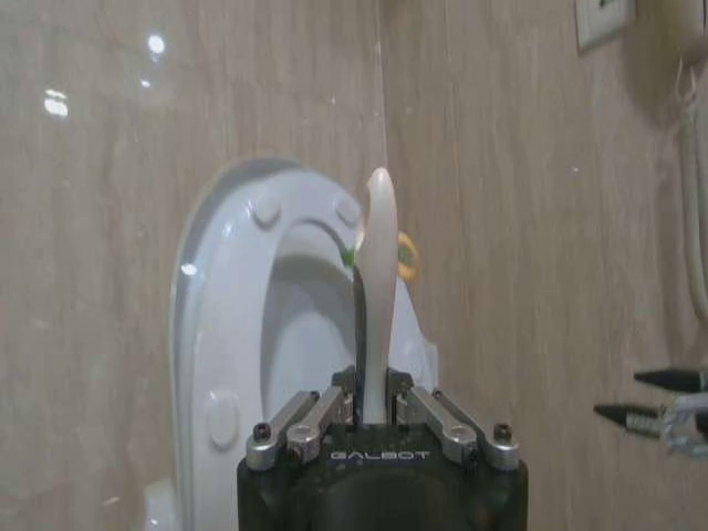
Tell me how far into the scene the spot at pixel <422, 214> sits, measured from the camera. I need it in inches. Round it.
39 inches

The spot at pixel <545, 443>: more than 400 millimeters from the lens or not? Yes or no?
yes

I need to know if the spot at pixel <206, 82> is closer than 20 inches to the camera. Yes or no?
no

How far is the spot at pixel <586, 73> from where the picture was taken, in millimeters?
670 millimeters

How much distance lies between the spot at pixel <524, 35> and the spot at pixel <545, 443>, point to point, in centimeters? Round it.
65 centimeters

